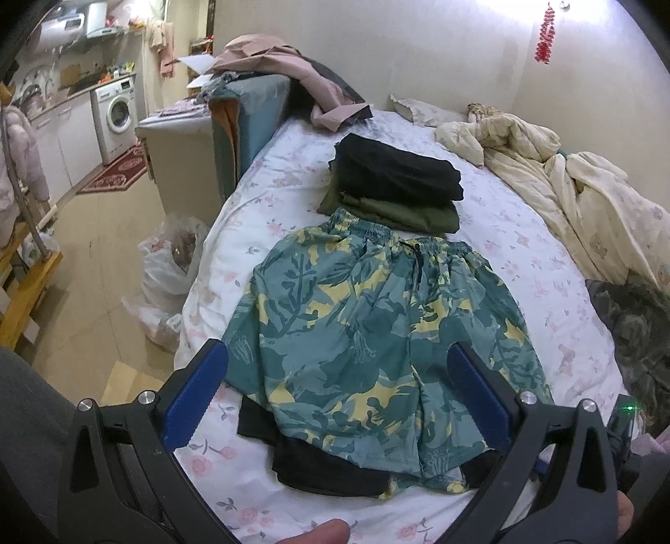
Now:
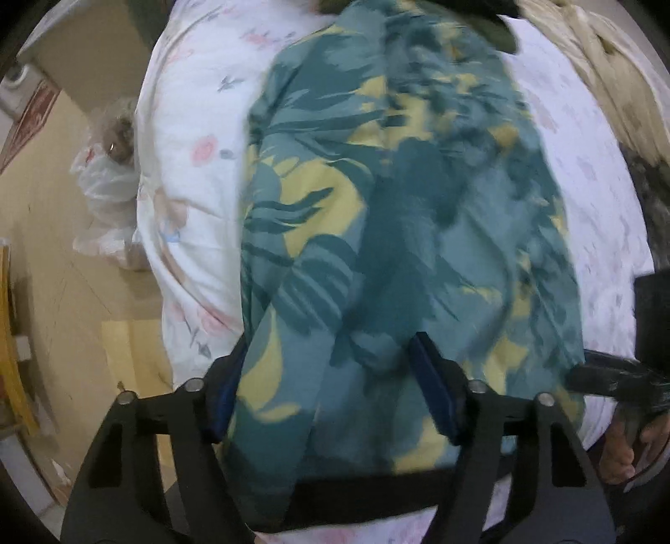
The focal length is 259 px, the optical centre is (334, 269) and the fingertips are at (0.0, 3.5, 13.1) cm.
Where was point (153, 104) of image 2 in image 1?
[214, 245]
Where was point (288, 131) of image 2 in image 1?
[264, 281]
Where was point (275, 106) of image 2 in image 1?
[264, 269]
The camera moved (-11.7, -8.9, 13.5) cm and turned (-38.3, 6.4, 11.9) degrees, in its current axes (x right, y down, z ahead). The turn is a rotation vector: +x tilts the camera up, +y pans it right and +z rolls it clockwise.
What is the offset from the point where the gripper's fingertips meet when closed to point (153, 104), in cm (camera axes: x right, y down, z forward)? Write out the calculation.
Same point in image 1: (214, 245)
Lens distortion: too large to triangulate
Depth by eye: about 14.5 cm
Right of the camera: about -15.5 cm
Down from the camera: about -14.1 cm
Offset = (right, down, depth) - fingertips = (-15.5, -14.1, 14.5) - (0.0, 3.5, 13.1) = (-15.5, -17.6, 1.4) cm
Between the fingers? no
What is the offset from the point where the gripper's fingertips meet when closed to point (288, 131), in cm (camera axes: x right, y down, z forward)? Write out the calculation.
Same point in image 1: (264, 281)
Lens distortion: large, but it has little effect on this depth
Without the rotation = (264, 281) rotated by (38.3, -6.4, -11.9) degrees = (196, 105)
Shift in x = 196 - 288 = -92 px
Pixels from centre = 196 - 334 = -138 px
Depth = (focal length * move right - pixels from centre * move ahead) / shift = (259 * (-11.7) - (-138) * 13.5) / (-92) = (-3030.3 - (-1863)) / (-92) = -1167.3 / (-92) = 12.7 cm
Right of the camera: about -2.5 cm
Down from the camera: about -7.7 cm
Offset = (right, down, depth) - fingertips = (-2.5, -7.7, 12.7) - (0.0, 3.5, 13.1) = (-2.5, -11.2, -0.4) cm
Between the fingers? no
